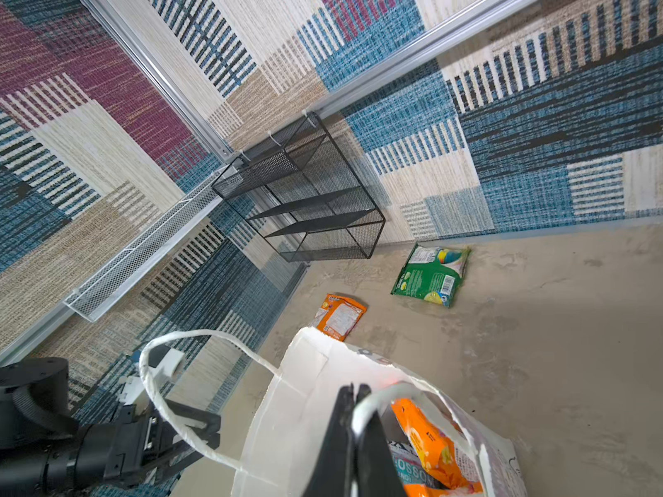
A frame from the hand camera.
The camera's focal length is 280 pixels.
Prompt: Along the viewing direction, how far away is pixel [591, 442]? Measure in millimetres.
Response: about 297 mm

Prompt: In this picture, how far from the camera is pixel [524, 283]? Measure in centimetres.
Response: about 46.7 cm

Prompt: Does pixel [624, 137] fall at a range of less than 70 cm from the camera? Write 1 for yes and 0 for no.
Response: 1

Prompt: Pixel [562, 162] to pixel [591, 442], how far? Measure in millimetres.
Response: about 392 mm

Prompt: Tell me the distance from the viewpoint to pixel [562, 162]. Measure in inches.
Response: about 17.7 in

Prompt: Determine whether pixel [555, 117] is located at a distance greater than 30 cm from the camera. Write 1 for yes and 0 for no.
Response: 1

